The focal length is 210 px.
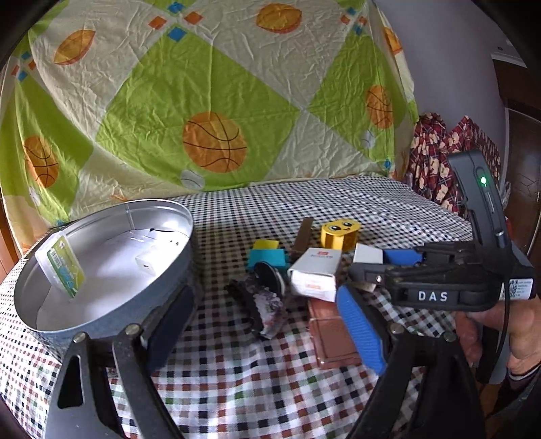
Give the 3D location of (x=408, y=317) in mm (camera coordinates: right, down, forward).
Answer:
(144, 87, 158)

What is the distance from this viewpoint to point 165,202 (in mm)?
273

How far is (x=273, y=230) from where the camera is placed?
0.333 metres

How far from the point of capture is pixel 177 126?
0.402 metres

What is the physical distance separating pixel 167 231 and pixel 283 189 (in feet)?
1.061

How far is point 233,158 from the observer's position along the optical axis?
1.601 feet

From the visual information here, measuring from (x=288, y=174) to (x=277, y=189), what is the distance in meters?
0.073

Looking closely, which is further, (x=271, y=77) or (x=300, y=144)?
(x=300, y=144)

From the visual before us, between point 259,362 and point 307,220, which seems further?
point 307,220

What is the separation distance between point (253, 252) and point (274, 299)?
72 millimetres

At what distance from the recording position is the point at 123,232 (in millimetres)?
305

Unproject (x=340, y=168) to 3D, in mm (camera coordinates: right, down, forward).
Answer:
(237, -195, 592)

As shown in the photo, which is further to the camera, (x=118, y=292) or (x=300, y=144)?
(x=300, y=144)

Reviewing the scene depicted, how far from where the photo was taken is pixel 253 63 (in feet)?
1.252

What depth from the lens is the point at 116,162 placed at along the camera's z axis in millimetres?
397

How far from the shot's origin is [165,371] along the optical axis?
0.124 meters

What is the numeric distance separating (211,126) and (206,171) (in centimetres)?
11.4

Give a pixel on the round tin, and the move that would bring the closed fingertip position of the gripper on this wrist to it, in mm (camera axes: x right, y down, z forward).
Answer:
(101, 270), offset (-230, 21, 92)
